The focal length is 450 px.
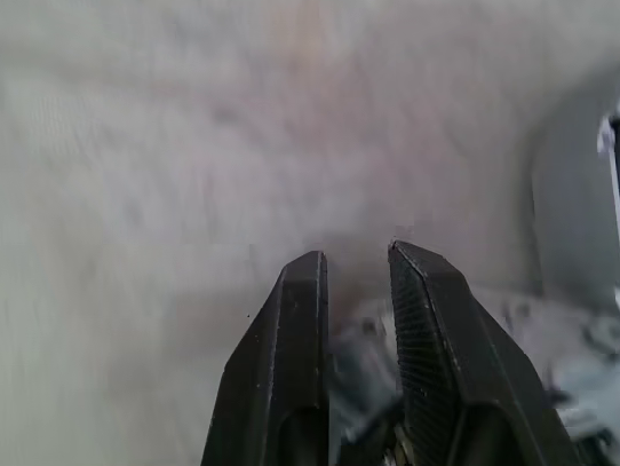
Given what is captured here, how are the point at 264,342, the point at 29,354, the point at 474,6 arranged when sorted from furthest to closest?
1. the point at 474,6
2. the point at 29,354
3. the point at 264,342

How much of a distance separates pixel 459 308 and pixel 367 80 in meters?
0.07

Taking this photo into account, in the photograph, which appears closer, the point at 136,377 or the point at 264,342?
the point at 264,342

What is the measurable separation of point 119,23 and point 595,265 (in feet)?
0.44

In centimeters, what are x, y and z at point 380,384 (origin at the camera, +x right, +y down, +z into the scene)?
(1.4, 3.1, 9.3)

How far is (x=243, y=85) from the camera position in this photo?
11.3cm

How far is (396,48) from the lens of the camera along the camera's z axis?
0.13 m

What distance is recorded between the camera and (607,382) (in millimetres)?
94

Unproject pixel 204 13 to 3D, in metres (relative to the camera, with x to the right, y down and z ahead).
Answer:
(-0.027, -0.056, 0.114)

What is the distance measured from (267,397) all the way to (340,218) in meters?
0.06

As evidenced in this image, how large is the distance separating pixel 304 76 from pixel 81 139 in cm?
5.6

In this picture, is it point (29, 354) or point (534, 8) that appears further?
point (534, 8)

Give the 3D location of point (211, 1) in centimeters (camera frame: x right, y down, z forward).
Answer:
(-2.5, -5.9, 11.5)

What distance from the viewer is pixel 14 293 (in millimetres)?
96

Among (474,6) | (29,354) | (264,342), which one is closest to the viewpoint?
(264,342)

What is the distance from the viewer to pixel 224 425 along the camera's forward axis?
2.35 inches

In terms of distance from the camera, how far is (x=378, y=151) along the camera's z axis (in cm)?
12.1

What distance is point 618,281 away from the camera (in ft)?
0.36

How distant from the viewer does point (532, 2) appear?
0.468 ft

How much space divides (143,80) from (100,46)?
0.042 ft

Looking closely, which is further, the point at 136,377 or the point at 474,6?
the point at 474,6

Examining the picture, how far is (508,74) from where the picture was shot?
13.8 cm

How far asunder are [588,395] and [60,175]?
12.3 centimetres
